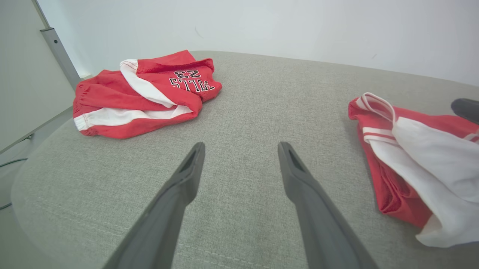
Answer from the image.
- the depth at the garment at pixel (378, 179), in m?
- approx. 0.176 m
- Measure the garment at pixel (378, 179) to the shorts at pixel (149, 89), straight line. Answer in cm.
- approx. 28.0 cm
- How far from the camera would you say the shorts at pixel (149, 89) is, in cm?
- approx. 23.2 cm
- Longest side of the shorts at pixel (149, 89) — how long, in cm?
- approx. 19.8 cm
